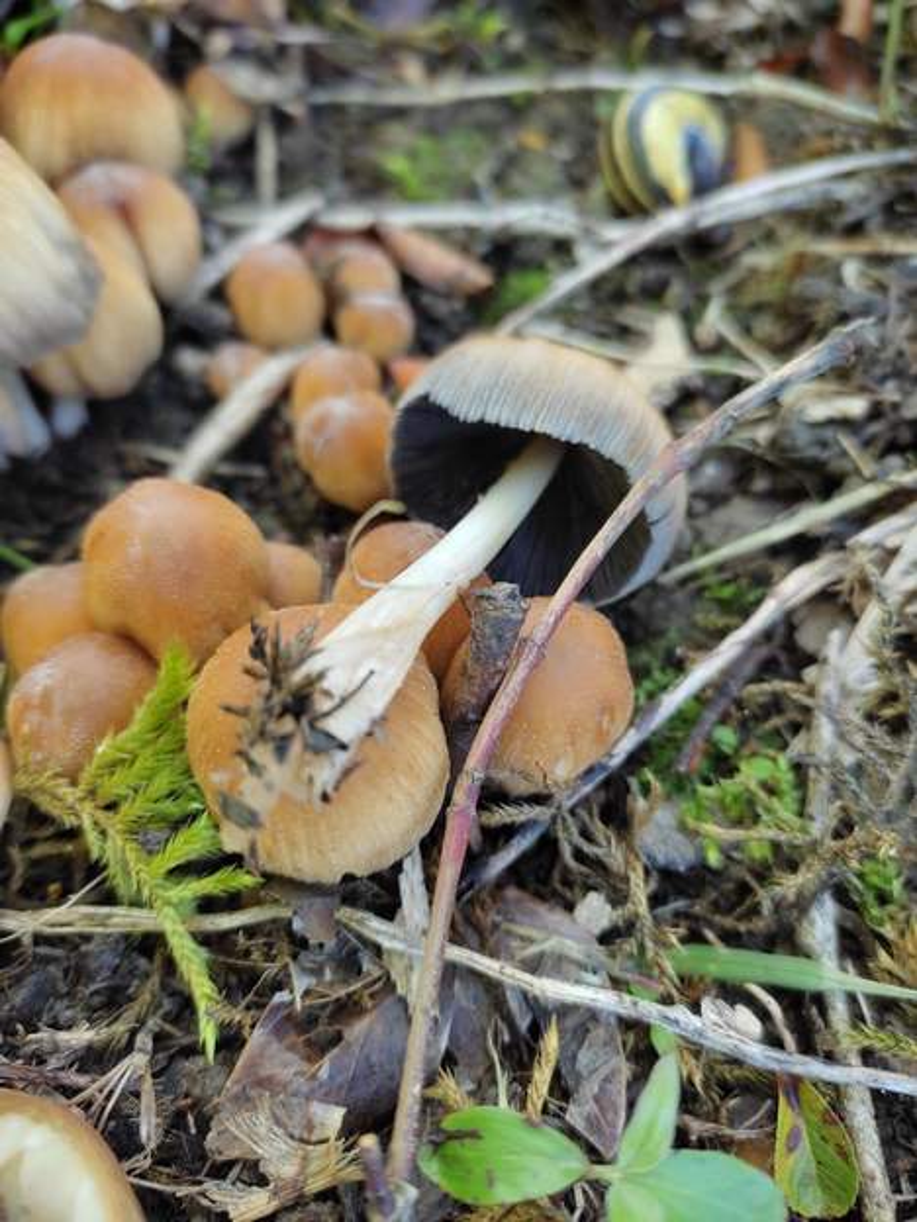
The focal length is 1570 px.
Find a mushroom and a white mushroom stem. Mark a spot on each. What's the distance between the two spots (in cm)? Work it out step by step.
Mushroom: pixel (504, 529), depth ≈ 21.2 cm
White mushroom stem: pixel (402, 629), depth ≈ 18.6 cm
Offset across the image ≈ 1.8 cm
Depth offset = 21.2 − 18.6 = 2.6 cm
Distance = √(offset across the image² + depth offset²) = √(1.8² + 2.6²) = 3.2 cm
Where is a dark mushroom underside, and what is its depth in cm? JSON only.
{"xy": [547, 529], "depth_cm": 24.0}
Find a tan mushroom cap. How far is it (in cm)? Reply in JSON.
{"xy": [363, 794], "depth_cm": 17.5}
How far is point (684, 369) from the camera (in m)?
0.27
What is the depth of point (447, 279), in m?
0.28
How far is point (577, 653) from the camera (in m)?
0.20
